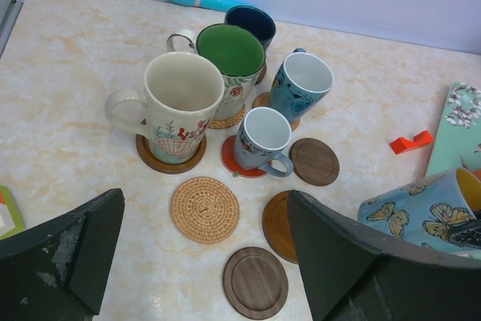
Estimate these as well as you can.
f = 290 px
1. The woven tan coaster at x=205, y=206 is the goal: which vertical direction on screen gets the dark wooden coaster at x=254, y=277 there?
Up
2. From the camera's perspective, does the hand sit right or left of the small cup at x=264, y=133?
Left
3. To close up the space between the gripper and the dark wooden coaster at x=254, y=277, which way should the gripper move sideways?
Right
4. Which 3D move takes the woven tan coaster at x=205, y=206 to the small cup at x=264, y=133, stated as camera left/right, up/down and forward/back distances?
Right 9 cm, up 11 cm, forward 1 cm
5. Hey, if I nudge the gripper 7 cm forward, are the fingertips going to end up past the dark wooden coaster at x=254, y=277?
Yep
